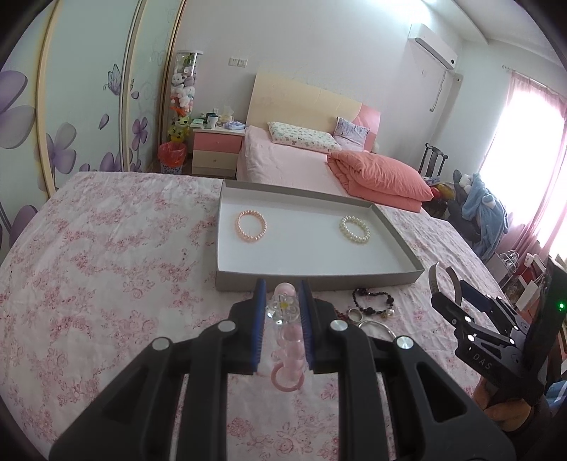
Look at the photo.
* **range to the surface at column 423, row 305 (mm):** 289
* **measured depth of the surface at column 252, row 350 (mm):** 65
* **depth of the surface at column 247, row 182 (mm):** 379
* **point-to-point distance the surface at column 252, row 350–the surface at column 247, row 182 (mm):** 343
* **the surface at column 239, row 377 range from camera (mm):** 164
